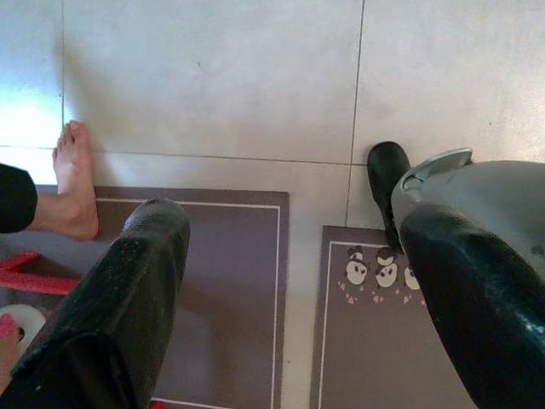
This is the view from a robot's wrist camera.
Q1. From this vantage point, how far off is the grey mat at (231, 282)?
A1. 26.2 inches

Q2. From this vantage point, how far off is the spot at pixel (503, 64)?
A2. 21.9 inches

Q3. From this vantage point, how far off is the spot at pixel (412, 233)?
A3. 3.7 inches

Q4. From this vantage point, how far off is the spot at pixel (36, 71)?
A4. 26.7 inches

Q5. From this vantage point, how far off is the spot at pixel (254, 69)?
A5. 24.1 inches

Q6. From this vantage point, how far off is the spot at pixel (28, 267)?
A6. 27.8 inches

